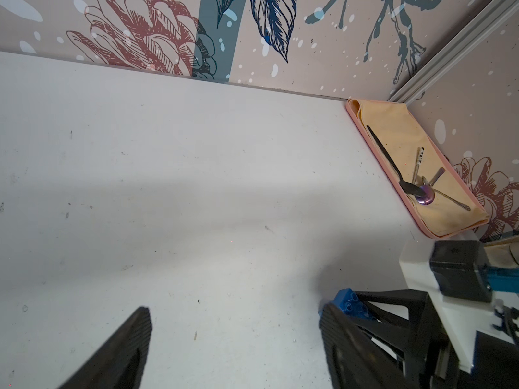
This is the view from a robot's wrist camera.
**Teleop check — nudging the hand 2 inches forward, would it still be short of the blue lego brick at <346, 300>? Reply YES or NO.**
YES

**How far left or right should I steer the arm to line up with the blue lego brick at <346, 300>? Answer in inches.**
Right by 5.2 inches

